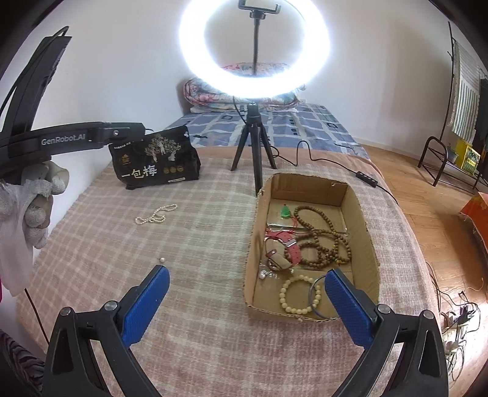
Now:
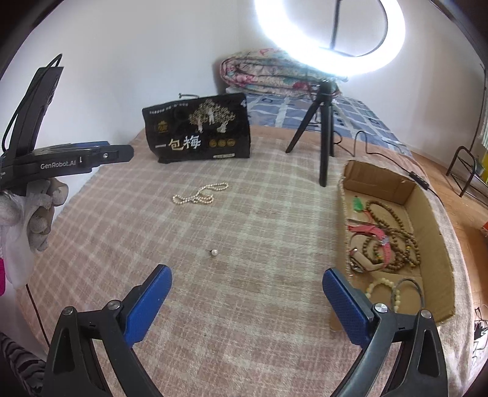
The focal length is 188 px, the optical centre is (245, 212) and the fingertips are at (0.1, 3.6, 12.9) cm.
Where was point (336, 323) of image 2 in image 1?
[257, 313]
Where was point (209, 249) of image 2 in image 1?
[159, 257]
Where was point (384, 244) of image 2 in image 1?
[289, 245]
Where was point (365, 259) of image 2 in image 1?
[283, 259]
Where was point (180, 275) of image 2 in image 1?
[139, 278]
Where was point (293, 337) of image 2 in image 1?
[217, 322]
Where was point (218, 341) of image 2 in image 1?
[163, 324]
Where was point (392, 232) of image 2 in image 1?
[316, 233]
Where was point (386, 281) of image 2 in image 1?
[305, 278]
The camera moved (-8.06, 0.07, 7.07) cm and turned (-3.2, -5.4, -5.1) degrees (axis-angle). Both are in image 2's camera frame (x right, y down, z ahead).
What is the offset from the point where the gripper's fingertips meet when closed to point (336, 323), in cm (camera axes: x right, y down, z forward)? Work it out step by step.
In image 1: (257, 313)
Lens distortion: too large to triangulate
Depth by eye ≈ 15.8 cm
Right of the camera ≈ 9.8 cm
Down from the camera ≈ 12.0 cm
From the fingertips = (right, down, depth) − fingertips = (9.8, 12.0, 15.8) − (0.1, 3.6, 12.9) = (9.7, 8.4, 2.9) cm
Between the fingers? no
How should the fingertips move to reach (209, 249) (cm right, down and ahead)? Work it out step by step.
In image 1: (159, 257)
Lens distortion: too large to triangulate
Depth by eye ≈ 25.0 cm
Right of the camera = (x − centre x) × depth / focal length = (209 − 245) × 25.0 / 188 = -4.8 cm
Down from the camera = (y − centre y) × depth / focal length = (249 − 212) × 25.0 / 188 = 4.9 cm
From the fingertips = (right, down, depth) − fingertips = (-4.8, 4.9, 25.0) − (0.1, 3.6, 12.9) = (-4.9, 1.3, 12.1) cm
Between the fingers? no
